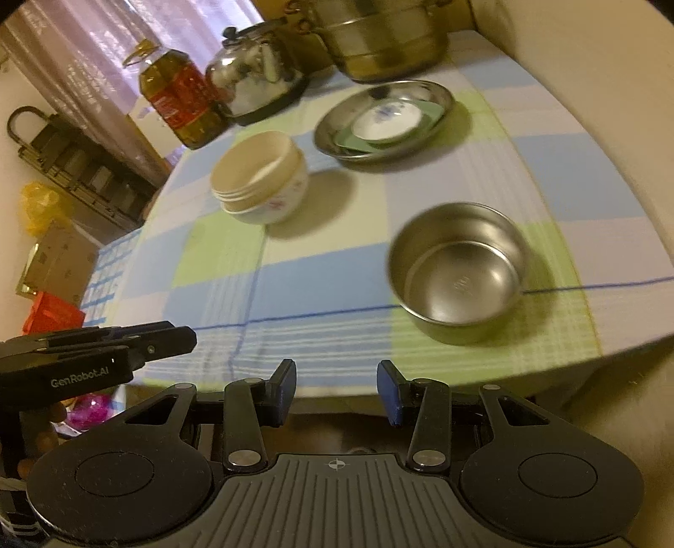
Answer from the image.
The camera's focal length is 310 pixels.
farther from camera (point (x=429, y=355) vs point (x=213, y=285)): point (x=213, y=285)
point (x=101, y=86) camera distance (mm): 1276
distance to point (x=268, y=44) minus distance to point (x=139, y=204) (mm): -1686
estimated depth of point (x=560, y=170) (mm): 273
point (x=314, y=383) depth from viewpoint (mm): 280
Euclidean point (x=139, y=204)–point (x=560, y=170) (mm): 2716
